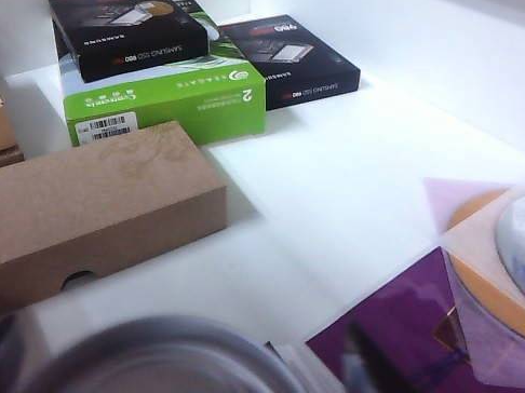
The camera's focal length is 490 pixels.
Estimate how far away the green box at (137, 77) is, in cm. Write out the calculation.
Real span ≈ 14.1 cm
Endpoints: (61, 86), (250, 65)
Apparent span = √((250 - 61)² + (86 - 65)²) = 190 px
Depth = focal length · real span / apparent span = 490 · 14.1 / 190 = 36.4 cm
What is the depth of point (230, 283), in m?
0.271
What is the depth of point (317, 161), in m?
0.358
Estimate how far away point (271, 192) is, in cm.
33.1
